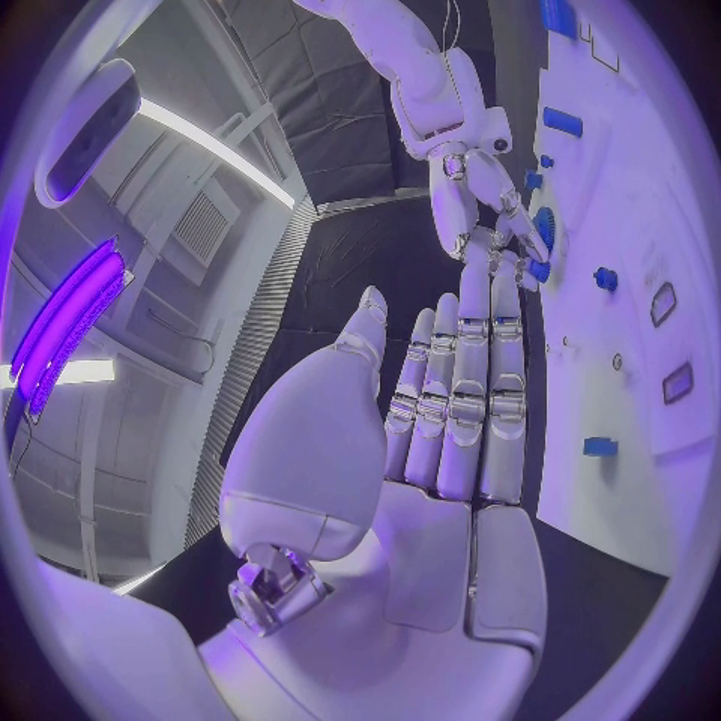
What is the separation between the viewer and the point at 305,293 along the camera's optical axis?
112.1cm

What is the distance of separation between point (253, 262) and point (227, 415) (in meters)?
1.082

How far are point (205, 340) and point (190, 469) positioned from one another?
87.6cm

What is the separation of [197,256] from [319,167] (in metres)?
1.305

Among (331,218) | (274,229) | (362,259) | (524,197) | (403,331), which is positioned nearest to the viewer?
(524,197)

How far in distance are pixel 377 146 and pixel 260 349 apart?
3.798 feet

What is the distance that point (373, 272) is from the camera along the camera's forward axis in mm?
971

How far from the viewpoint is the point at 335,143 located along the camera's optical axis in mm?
899

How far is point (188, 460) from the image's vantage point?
1.111 m

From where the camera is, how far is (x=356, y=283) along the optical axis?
0.991 m

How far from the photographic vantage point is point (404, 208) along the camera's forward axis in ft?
3.423

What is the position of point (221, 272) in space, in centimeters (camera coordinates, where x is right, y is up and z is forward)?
(-143.1, 73.3, 168.2)

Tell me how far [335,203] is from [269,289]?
693mm

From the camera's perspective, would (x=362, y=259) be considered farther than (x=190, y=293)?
No

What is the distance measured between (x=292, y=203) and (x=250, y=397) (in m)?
1.473

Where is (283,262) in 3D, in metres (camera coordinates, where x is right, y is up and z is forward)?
(-0.589, 0.593, 1.351)

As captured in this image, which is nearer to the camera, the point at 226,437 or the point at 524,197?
the point at 524,197

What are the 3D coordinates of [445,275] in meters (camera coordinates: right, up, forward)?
(0.357, 0.309, 0.820)

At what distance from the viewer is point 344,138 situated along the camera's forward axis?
871 millimetres

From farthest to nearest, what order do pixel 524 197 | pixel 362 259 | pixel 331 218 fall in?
pixel 331 218 → pixel 362 259 → pixel 524 197

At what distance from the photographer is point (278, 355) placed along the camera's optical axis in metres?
1.056

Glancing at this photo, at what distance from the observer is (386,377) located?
2.581 feet
